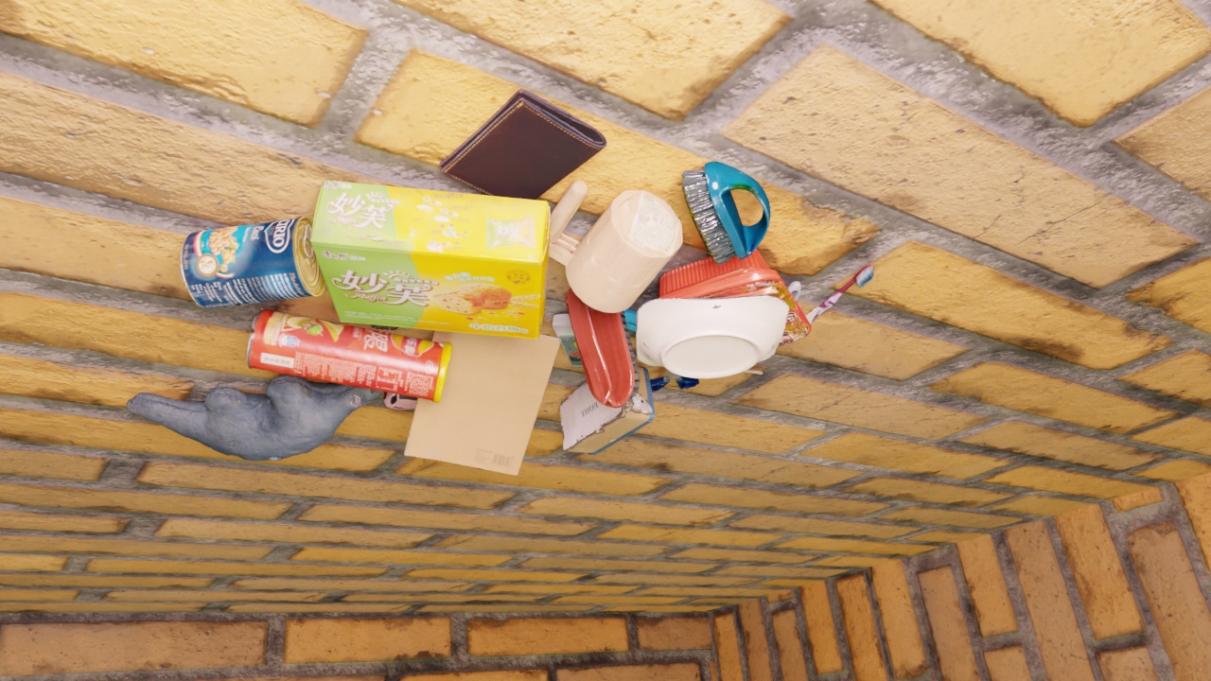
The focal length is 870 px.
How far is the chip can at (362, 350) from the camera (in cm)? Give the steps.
Edge pixels: (249, 337), (446, 373)
Real span across the line of sight ≈ 22.7 cm
Span in pixels = √((446 − 249)² + (373 − 337)²) = 200 px
Distance = focal length × real span / span in pixels = 870 × 22.7 / 200 = 98.7 cm
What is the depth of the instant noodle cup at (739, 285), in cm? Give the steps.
Edge pixels: (665, 271), (811, 328)
Real span across the line of sight ≈ 17.9 cm
Span in pixels = √((811 − 665)² + (328 − 271)²) = 157 px
Distance = focal length × real span / span in pixels = 870 × 17.9 / 157 = 99.2 cm
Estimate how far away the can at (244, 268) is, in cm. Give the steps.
Edge pixels: (181, 273), (315, 256)
Real span across the line of sight ≈ 12.7 cm
Span in pixels = √((315 − 181)² + (273 − 256)²) = 135 px
Distance = focal length × real span / span in pixels = 870 × 12.7 / 135 = 81.8 cm
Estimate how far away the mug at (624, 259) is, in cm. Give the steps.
Edge pixels: (569, 286), (679, 218)
Real span across the line of sight ≈ 12.8 cm
Span in pixels = √((679 − 569)² + (286 − 218)²) = 129 px
Distance = focal length × real span / span in pixels = 870 × 12.8 / 129 = 86.3 cm
